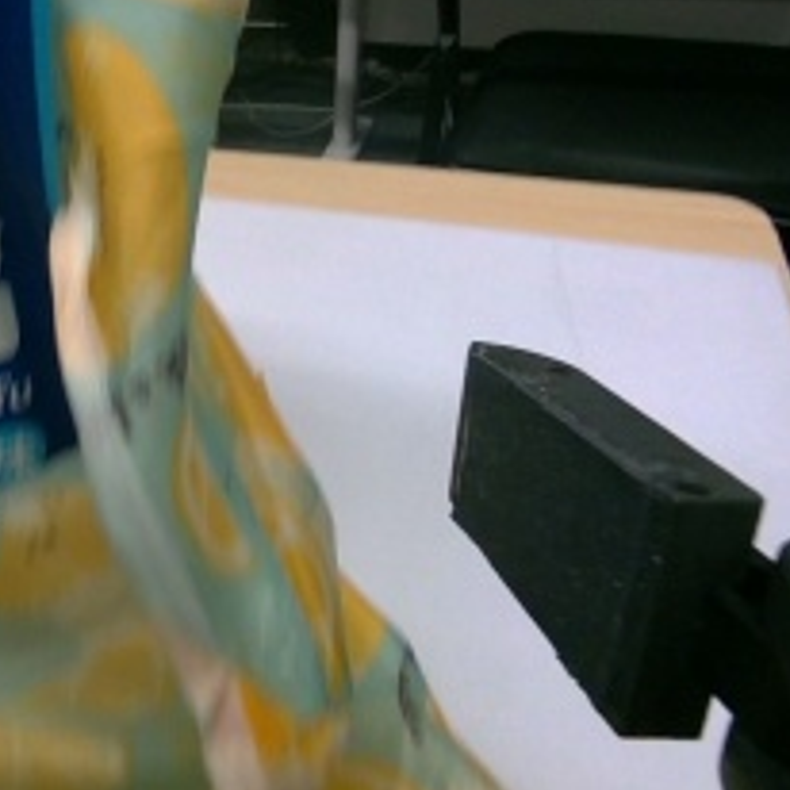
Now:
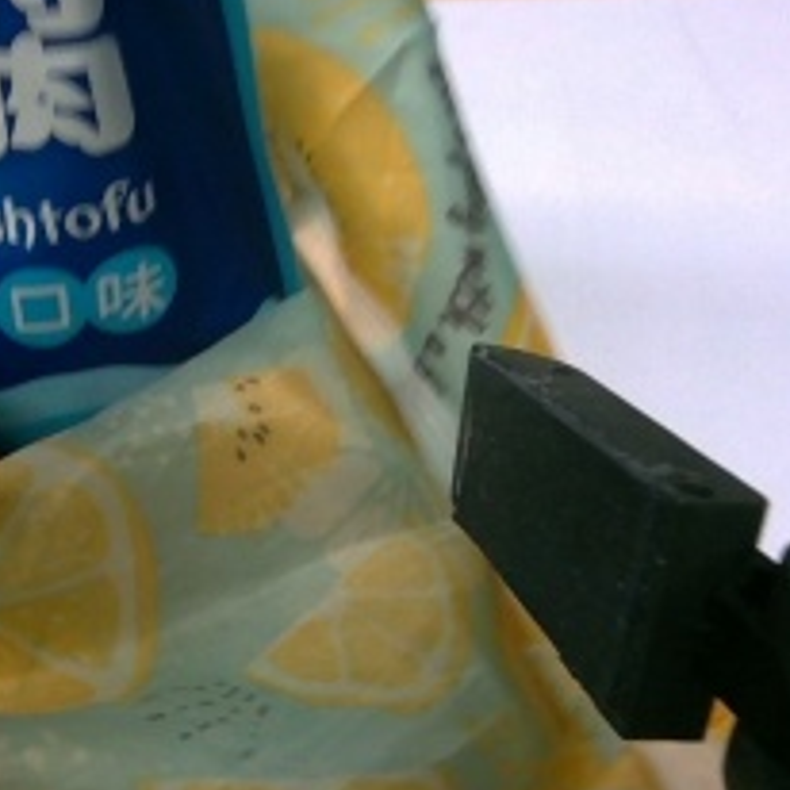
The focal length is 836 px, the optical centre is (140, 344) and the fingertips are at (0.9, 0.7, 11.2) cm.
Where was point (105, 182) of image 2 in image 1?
out of view
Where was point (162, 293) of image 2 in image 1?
[35, 453]
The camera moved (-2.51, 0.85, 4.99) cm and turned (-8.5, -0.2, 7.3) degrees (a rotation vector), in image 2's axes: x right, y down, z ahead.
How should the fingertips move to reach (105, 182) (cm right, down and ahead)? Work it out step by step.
Match in image 1: out of view, so can't triangulate
Estimated depth ≈ 13.1 cm
Right of the camera = (x − centre x) × depth ÷ focal length = (105 − 140) × 13.1 ÷ 836 = -0.5 cm
Down from the camera = (y − centre y) × depth ÷ focal length = (182 − 344) × 13.1 ÷ 836 = -2.5 cm
Offset = (right, down, depth) − fingertips = (-0.5, -2.5, 13.1) − (0.9, 0.7, 11.2) = (-1.4, -3.2, 1.9) cm
Would the fingertips close on that exact spot? no
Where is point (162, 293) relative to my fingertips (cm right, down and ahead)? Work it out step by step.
Match in image 1: (35, 453)
Lens distortion: small
Corrected for the turn = (35, 453) rotated by (8.5, 0.2, -7.3) degrees = (46, 341)
Parallax in x = 46 − 162 = -116 px
Pixels from centre = 46 − 140 = -94 px
Depth = (focal length × move right − pixels from centre × move ahead) ÷ parallax = (836 × (-2.51) − (-94) × 4.99) ÷ (-116) = (-2098.36 − (-469.06)) ÷ (-116) = -1629.3 ÷ (-116) = 14.0 cm
Right of the camera = (x − centre x) × depth ÷ focal length = (162 − 140) × 14.0 ÷ 836 = 0.4 cm
Down from the camera = (y − centre y) × depth ÷ focal length = (293 − 344) × 14.0 ÷ 836 = -0.9 cm
Offset = (right, down, depth) − fingertips = (0.4, -0.9, 14.0) − (0.9, 0.7, 11.2) = (-0.5, -1.6, 2.8) cm
Would the fingertips close on that exact spot? no
